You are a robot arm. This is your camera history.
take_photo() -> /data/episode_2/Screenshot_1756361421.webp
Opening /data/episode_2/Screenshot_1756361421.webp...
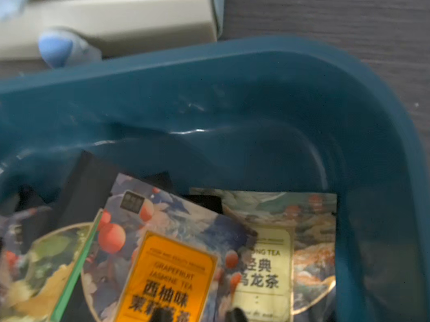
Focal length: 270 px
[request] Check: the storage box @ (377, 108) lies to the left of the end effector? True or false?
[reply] False.
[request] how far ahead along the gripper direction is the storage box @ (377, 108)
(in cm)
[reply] 3 cm.
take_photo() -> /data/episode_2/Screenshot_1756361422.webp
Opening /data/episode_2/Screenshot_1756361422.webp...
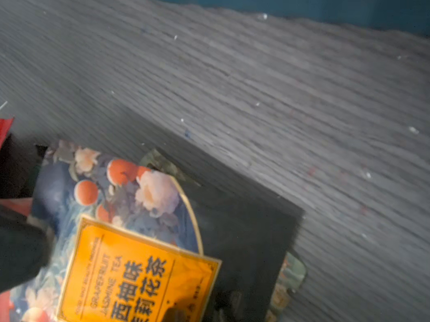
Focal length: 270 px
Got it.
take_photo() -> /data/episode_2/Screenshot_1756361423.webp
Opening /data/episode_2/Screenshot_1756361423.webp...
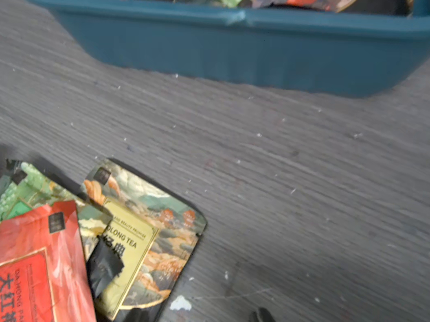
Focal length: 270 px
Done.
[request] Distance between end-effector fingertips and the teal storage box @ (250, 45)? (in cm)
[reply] 11 cm.
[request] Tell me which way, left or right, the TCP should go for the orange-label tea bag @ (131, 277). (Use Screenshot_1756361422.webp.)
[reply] Left.
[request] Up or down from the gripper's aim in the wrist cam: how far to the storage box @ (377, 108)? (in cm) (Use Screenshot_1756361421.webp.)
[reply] Up: 6 cm.
